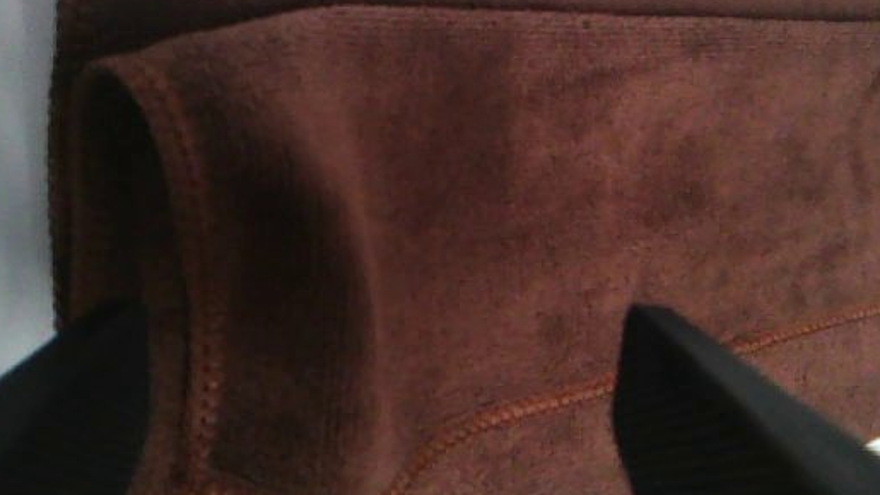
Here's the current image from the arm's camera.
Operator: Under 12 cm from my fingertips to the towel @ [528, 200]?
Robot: yes
